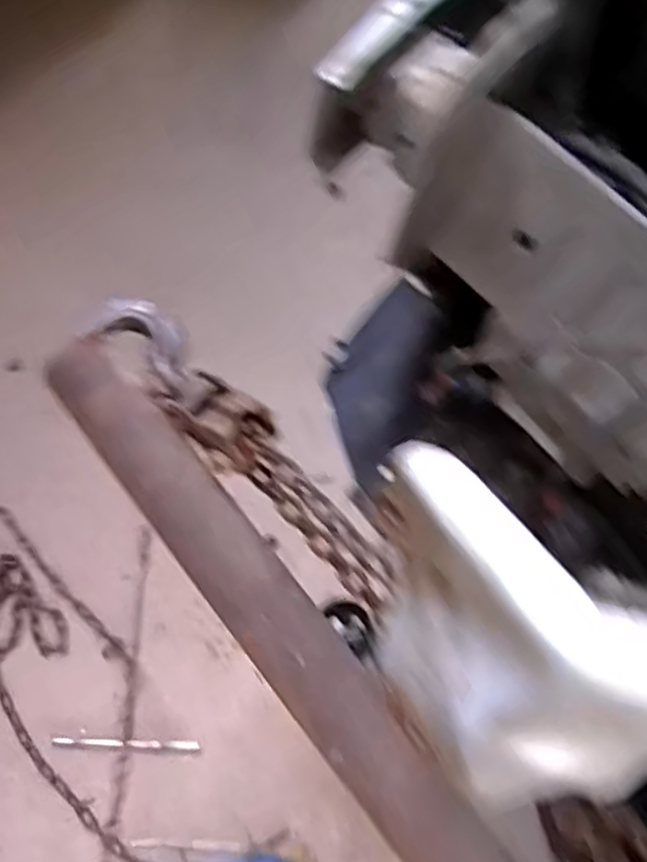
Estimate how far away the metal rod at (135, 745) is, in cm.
91.1
